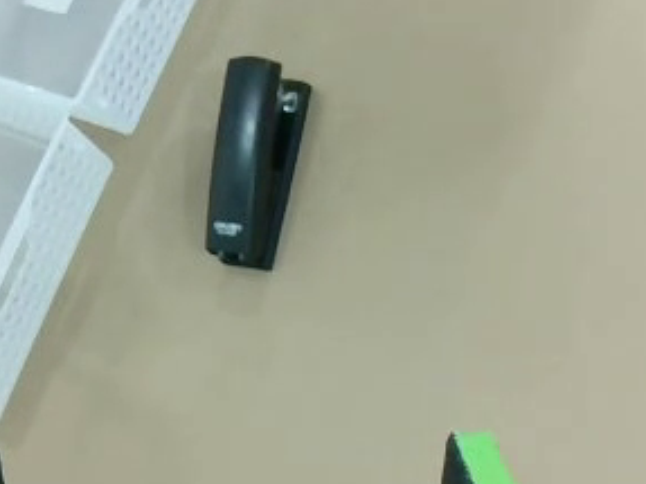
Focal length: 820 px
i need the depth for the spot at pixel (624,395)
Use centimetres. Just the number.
39.5
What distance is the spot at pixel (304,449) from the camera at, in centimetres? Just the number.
43.9
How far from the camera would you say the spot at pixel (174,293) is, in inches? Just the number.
19.3
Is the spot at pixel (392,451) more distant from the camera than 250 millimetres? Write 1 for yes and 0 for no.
1
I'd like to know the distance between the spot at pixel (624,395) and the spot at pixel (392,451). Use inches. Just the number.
4.9
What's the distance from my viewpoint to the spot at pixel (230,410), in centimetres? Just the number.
45.8
